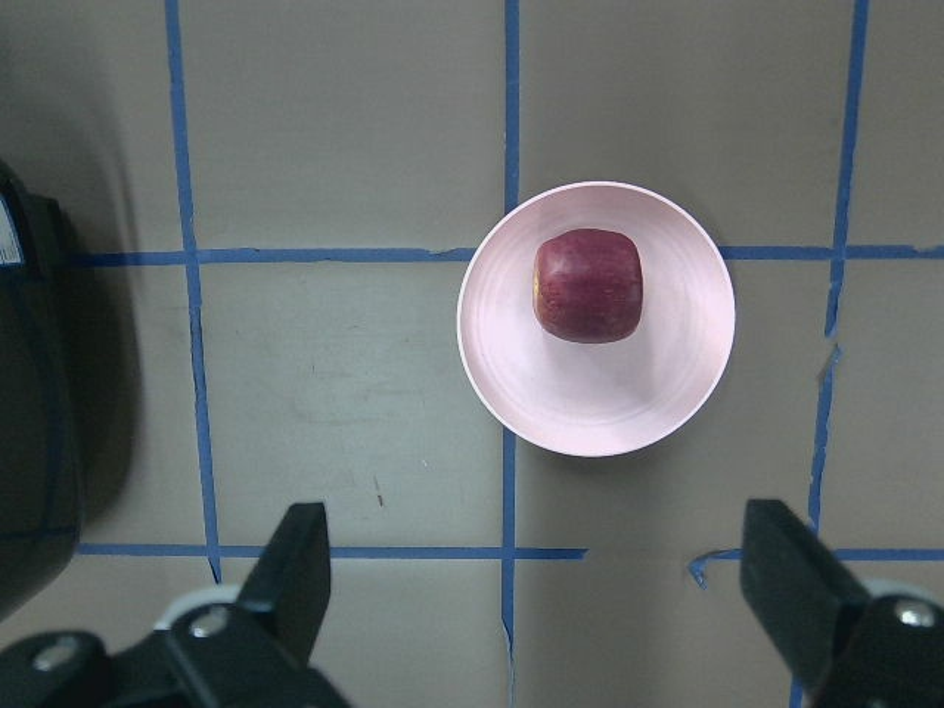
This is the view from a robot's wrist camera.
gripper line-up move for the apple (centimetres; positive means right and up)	+4.7, +3.1
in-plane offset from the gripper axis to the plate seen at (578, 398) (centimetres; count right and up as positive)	+5.2, -7.2
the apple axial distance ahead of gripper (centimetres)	28.6
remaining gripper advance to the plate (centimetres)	35.7
